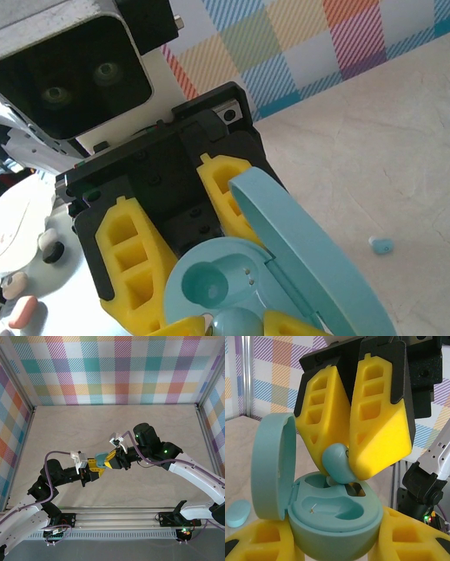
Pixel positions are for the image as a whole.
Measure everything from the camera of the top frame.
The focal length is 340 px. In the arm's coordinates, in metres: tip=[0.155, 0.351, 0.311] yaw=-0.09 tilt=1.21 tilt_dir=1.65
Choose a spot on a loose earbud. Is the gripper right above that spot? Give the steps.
Loose earbud: pixel (380, 246)
Spot straight below the gripper: (233, 333)
Offset right in the picture ≈ 0.060 m
Offset up in the picture ≈ 0.188 m
Picture right, in the arm's axes = (cos(yaw), sin(yaw)) = (cos(-0.09), sin(-0.09)) = (0.996, -0.090)
Picture up, in the arm's axes = (-sin(yaw), cos(yaw)) = (0.090, 0.996)
Move = offset right × picture right + offset up × picture up = 0.060 × (0.996, -0.090) + 0.188 × (0.090, 0.996) = (0.077, 0.182) m
Goal = tip + move = (0.155, 0.351) + (0.077, 0.182) = (0.232, 0.533) m
Distance to move = √(0.077² + 0.182²) = 0.198 m
Lined up (within 0.02 m)? 0.198 ≥ 0.02, so no
